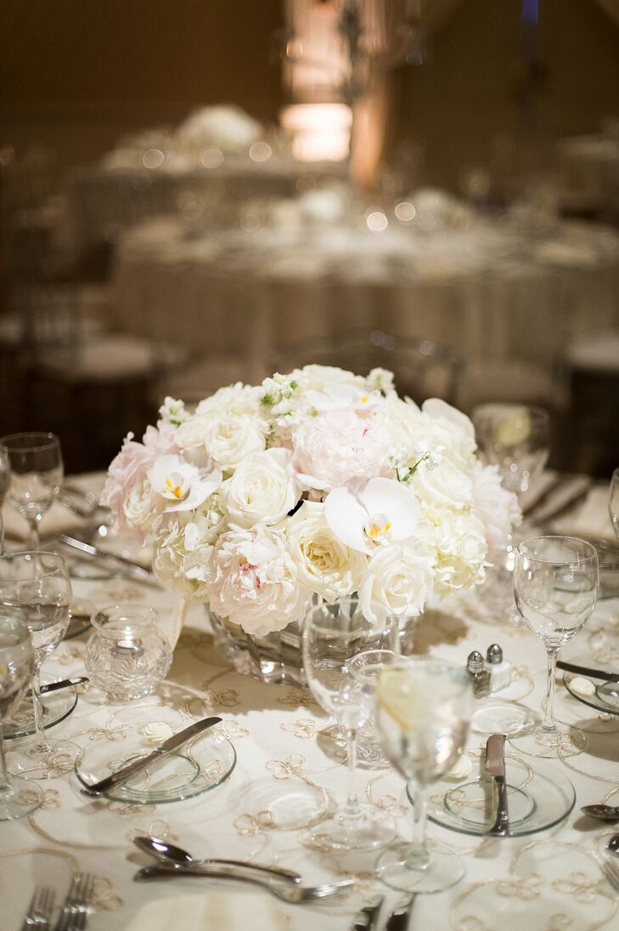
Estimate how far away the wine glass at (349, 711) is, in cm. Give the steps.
Edges: (349, 596), (349, 849)
Real size across the view ≈ 25.5 cm
Apparent size = 849 − 596 = 253 px
Focal length ≈ 980 px
Distance = focal length × real size ÷ apparent size = 980 × 25.5 ÷ 253 = 98.8 cm
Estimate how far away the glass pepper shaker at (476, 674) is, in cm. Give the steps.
Edges: (472, 651), (485, 697)
Real size across the view ≈ 6.1 cm
Apparent size = √((485 − 472)² + (697 − 651)²) = 48 px
Distance = focal length × real size ÷ apparent size = 980 × 6.1 ÷ 48 = 124.5 cm
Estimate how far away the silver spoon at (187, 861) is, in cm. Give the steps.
Edges: (134, 842), (299, 882)
Real size across the view ≈ 16.2 cm
Apparent size = √((299 − 134)² + (882 − 842)²) = 170 px
Distance = focal length × real size ÷ apparent size = 980 × 16.2 ÷ 170 = 93.4 cm
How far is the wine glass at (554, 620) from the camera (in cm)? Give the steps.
Edges: (554, 536), (554, 757)
Real size across the view ≈ 25.2 cm
Apparent size = 757 − 536 = 221 px
Distance = focal length × real size ÷ apparent size = 980 × 25.2 ÷ 221 = 111.7 cm
